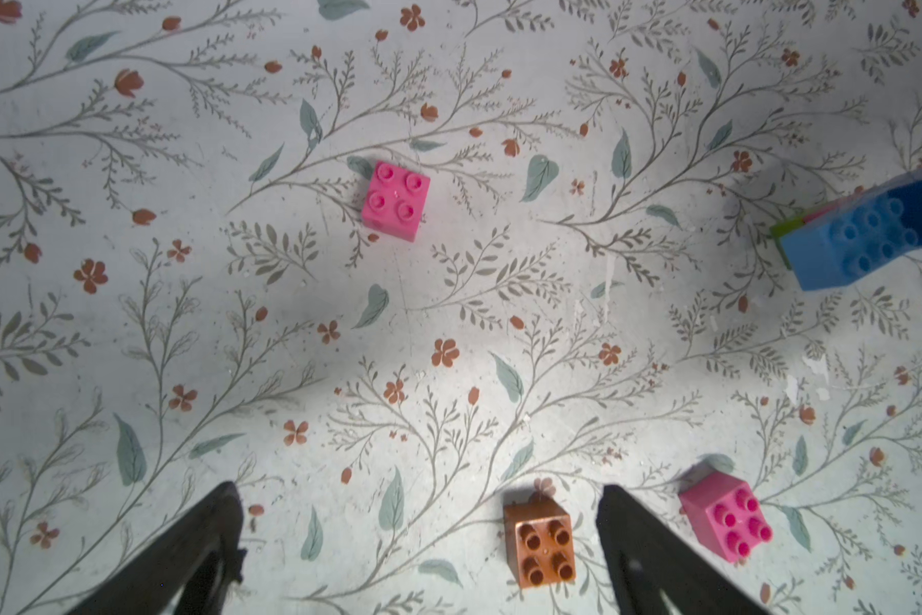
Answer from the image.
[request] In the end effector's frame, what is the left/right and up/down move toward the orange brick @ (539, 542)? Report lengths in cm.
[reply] right: 5.6cm / down: 9.4cm
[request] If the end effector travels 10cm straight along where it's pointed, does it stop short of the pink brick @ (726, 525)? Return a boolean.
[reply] false
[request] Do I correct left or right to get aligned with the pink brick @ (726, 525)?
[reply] right
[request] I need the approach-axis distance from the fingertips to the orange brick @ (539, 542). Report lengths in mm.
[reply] 46mm
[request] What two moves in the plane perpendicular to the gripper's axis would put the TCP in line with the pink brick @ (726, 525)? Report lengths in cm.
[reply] right: 16.5cm / down: 10.0cm
